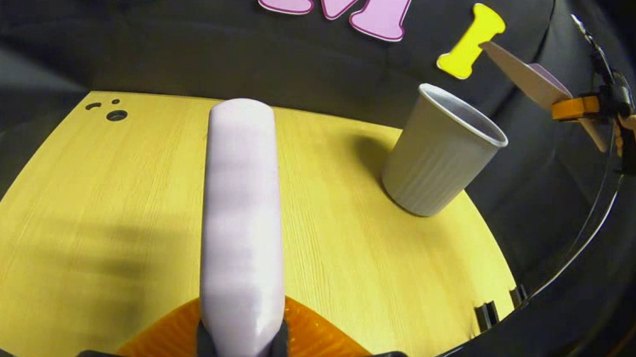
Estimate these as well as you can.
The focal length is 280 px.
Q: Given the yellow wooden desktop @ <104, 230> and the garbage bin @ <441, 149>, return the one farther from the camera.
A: The garbage bin
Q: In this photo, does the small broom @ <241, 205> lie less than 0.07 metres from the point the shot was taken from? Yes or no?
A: No
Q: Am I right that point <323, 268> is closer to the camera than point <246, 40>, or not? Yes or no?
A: Yes
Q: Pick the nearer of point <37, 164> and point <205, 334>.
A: Point <205, 334>
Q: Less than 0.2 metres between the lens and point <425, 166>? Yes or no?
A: No
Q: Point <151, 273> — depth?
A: 0.284 metres
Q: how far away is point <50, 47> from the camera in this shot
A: 0.342 metres
